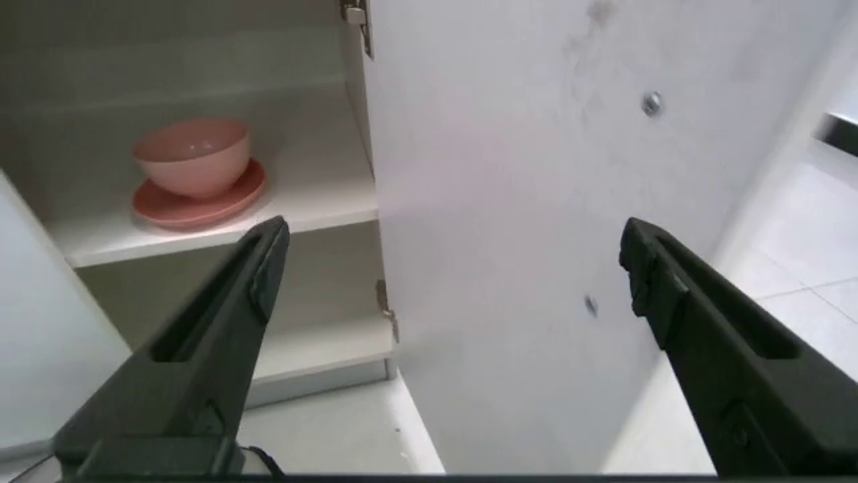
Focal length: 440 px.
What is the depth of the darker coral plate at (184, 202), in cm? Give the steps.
Physical size ≈ 15.4 cm
Endpoints: (135, 213), (264, 187)
Size in the image = √((264 − 135)² + (213 − 187)²) = 132 px
Depth = focal length × physical size / size in the image = 440 × 15.4 / 132 = 51.3 cm
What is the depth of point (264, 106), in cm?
76.2
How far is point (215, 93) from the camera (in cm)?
81.4
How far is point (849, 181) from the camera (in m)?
1.233
